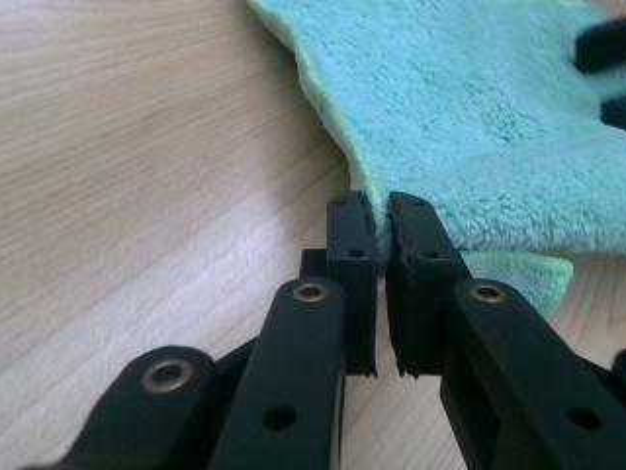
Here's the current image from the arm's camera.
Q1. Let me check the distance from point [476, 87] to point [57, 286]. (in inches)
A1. 7.1in

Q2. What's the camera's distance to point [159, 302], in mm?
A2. 125mm

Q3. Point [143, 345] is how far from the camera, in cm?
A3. 12.0cm

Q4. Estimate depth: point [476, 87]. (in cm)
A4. 19.0cm

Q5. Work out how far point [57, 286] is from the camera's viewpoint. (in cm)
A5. 12.2cm

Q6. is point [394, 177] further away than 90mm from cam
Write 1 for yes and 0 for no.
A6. 1

